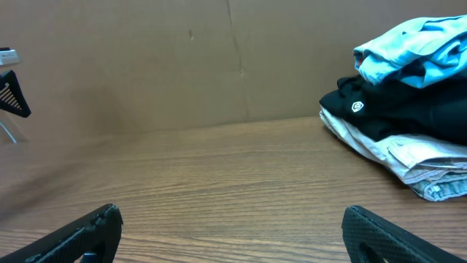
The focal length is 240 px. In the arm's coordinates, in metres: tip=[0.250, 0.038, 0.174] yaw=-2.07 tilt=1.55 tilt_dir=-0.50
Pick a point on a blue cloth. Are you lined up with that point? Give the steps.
Blue cloth: pixel (416, 55)
Where the gripper would land if lowered straight down: below the picture
Gap right in the picture ~ 0.226 m
Gap up in the picture ~ 0.226 m
Picture right, in the arm's axes = (cos(yaw), sin(yaw)) = (cos(-2.07), sin(-2.07)) = (-0.479, -0.878)
Picture up, in the arm's axes = (-sin(yaw), cos(yaw)) = (0.878, -0.479)
Move = gap right * picture right + gap up * picture up = 0.226 * (-0.479, -0.878) + 0.226 * (0.878, -0.479) = (0.090, -0.307) m
New position = tip + move = (0.250, 0.038) + (0.090, -0.307) = (0.340, -0.269) m
Length of the move = sqrt(0.090**2 + (-0.307)**2) = 0.320 m
Lined up (within 0.02 m)? 0.320 >= 0.02, so no
